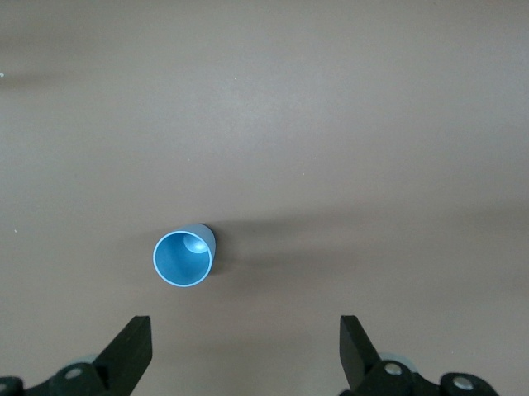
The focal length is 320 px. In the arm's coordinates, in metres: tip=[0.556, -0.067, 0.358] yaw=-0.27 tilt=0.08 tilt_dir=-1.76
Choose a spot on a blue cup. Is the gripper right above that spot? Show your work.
Blue cup: pixel (184, 253)
Going straight down, the gripper lands at: (259, 201)
Offset right in the image: about -0.122 m
Offset up in the image: about -0.079 m
Image right, in the arm's axes = (cos(yaw), sin(yaw)) = (cos(-0.27), sin(-0.27)) = (0.964, -0.267)
Image up, in the arm's axes = (-sin(yaw), cos(yaw)) = (0.267, 0.964)
Move = offset right * image right + offset up * image up = -0.122 * (0.964, -0.267) + (-0.079) * (0.267, 0.964) = (-0.139, -0.044) m
New position = tip + move = (0.556, -0.067) + (-0.139, -0.044) = (0.417, -0.111) m
Length of the move = sqrt((-0.139)^2 + (-0.044)^2) = 0.146 m
Lined up (within 0.02 m)? 0.146 >= 0.02, so no
